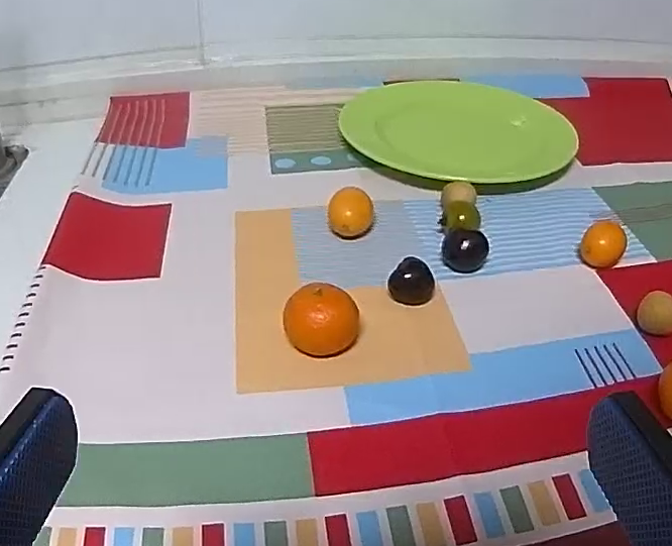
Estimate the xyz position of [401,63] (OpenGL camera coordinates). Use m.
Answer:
(0.071, 0.224, -0.636)

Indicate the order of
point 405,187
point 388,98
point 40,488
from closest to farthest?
1. point 40,488
2. point 405,187
3. point 388,98

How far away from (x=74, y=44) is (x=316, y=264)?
1.306 feet

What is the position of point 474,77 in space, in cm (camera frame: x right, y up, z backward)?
(15.5, 21.5, -65.2)

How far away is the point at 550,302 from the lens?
376 millimetres

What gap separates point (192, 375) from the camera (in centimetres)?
32.7

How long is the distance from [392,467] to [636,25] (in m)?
0.64

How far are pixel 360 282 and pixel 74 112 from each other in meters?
0.41

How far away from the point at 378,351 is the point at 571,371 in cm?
10.9

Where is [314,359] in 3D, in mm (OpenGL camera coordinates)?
(-12, -48, -340)

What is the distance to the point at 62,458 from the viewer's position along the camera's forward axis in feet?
0.33

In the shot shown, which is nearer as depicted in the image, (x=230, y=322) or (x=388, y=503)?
(x=388, y=503)

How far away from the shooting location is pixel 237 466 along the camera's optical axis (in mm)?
281

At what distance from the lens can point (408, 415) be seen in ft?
1.00

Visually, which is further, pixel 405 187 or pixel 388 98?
pixel 388 98

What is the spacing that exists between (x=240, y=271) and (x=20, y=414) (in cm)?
31.1

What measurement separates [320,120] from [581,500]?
1.430ft

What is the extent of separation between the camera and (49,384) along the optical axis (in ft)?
1.03

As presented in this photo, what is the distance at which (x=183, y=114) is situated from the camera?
599 mm

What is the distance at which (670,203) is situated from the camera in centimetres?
47.1

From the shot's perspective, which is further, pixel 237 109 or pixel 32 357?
pixel 237 109

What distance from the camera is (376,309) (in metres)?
0.37

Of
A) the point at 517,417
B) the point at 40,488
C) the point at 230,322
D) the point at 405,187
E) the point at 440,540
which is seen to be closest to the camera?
the point at 40,488
